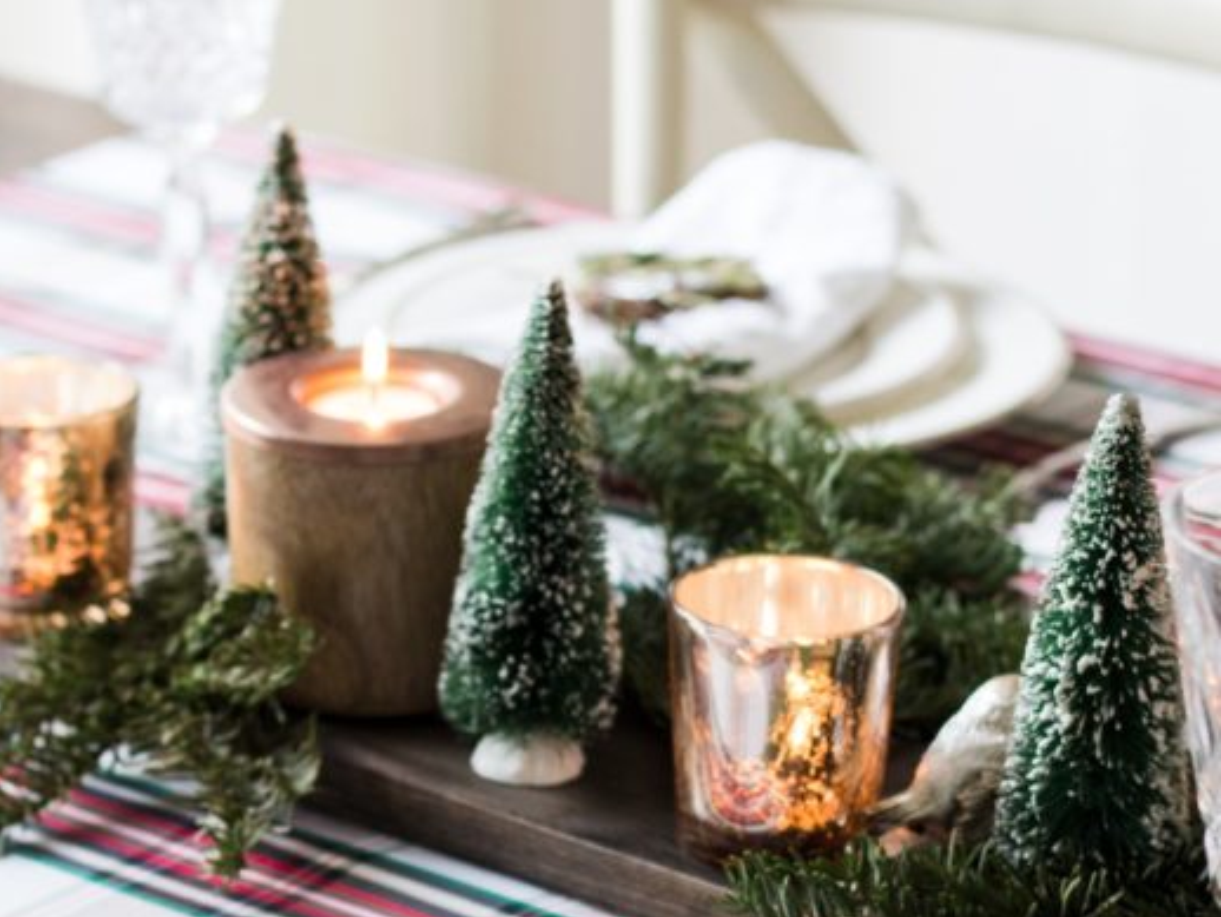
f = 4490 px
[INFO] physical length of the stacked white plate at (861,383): 0.25 metres
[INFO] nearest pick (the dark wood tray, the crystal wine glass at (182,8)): the dark wood tray
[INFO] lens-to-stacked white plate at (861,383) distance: 1.52 metres
